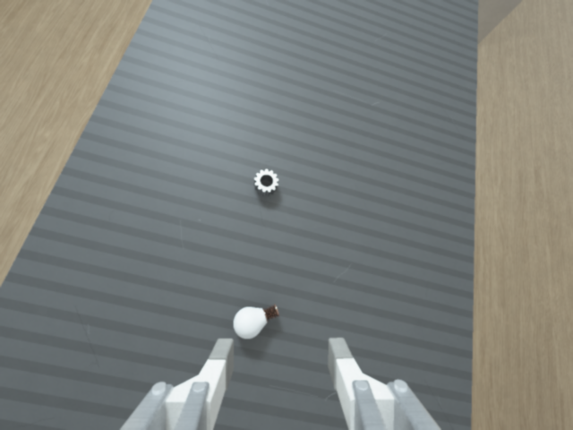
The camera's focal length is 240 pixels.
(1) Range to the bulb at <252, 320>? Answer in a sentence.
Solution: It's roughly 23.2 cm from the lens.
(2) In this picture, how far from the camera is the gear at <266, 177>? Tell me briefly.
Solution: About 29.1 cm.
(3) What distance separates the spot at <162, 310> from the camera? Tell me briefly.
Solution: Somewhere near 24.6 cm.
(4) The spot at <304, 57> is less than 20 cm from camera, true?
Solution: No.
